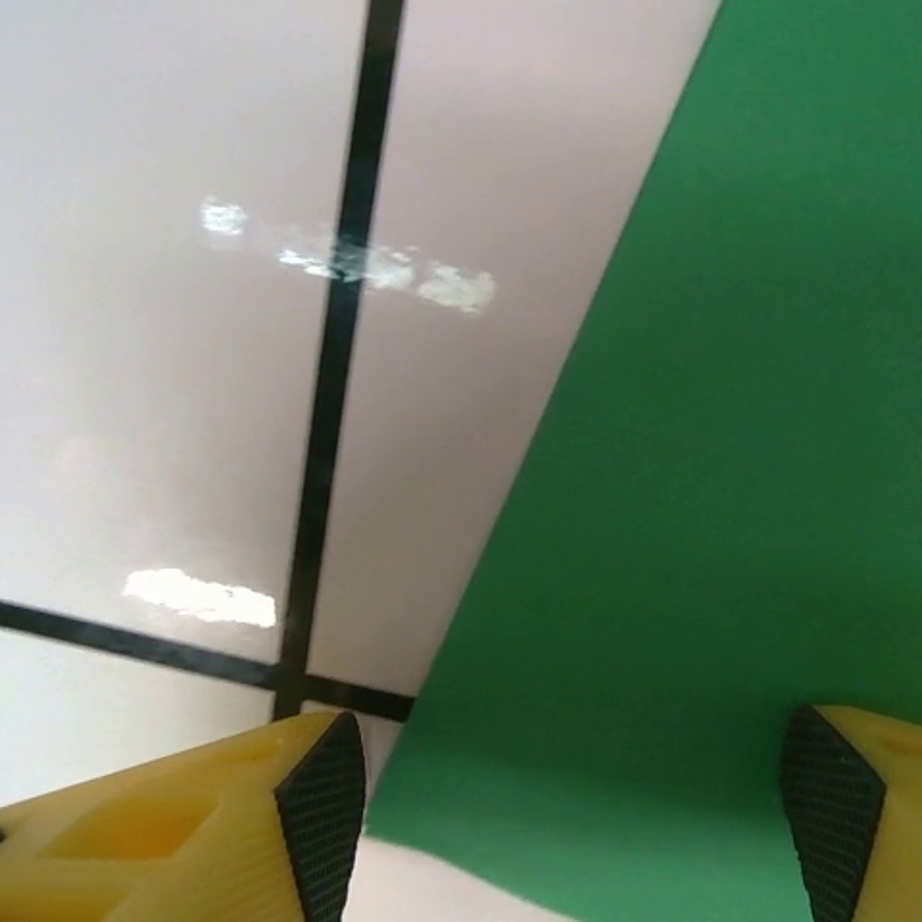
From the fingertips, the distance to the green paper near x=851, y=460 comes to 4.8cm.
